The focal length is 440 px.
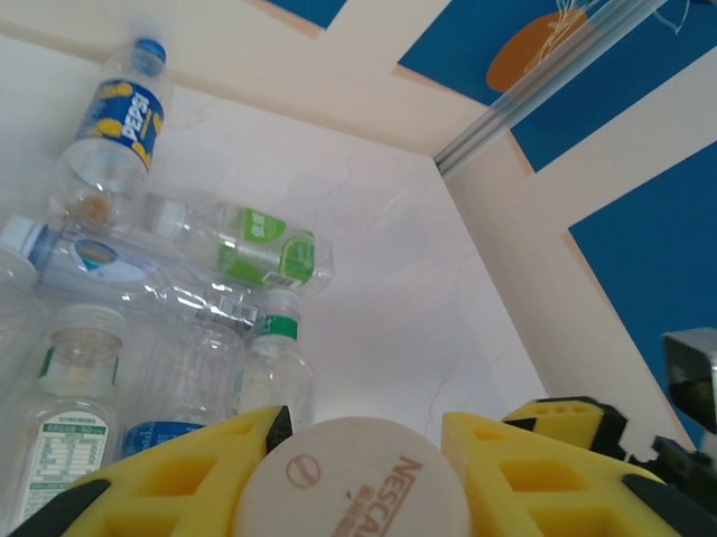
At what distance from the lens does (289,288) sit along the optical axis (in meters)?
0.414

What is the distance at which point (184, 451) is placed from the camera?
73 millimetres

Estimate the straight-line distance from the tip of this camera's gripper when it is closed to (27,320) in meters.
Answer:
0.251

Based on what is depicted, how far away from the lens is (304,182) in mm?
549

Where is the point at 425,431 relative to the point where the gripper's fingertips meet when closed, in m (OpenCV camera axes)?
(0.069, 0.140, 0.377)

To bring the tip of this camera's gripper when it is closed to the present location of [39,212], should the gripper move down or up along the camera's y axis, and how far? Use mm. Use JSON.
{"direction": "up", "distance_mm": 77}

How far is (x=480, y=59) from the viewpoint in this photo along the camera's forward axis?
2.125 feet

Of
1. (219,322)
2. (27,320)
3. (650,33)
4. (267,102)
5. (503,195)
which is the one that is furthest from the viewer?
(503,195)

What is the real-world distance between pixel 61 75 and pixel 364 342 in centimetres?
39.0

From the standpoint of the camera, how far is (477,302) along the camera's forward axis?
671 mm

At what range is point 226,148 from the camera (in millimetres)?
493

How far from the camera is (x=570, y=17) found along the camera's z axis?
63.7 cm

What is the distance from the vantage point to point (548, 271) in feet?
2.427

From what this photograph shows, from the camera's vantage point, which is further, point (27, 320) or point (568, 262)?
point (568, 262)

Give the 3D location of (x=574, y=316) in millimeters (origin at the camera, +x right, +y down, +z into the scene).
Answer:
(348, 78, 710)

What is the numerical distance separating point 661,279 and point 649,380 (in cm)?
14.9

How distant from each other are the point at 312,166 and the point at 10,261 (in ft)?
1.211

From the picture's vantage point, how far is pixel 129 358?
0.299 metres

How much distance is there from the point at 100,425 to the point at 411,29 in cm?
53.9

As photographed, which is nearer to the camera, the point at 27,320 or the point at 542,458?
the point at 542,458

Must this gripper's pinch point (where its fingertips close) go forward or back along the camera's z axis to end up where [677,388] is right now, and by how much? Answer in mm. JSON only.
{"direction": "forward", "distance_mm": 131}

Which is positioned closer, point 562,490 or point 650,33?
point 562,490

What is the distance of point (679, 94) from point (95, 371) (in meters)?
0.764

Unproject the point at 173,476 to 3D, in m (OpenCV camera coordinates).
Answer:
(-0.030, 0.034, 0.071)

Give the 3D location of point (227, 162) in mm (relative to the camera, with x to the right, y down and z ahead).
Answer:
(-144, -116, 483)

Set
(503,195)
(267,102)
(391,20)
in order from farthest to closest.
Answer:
(503,195), (267,102), (391,20)

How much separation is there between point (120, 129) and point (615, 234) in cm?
66.6
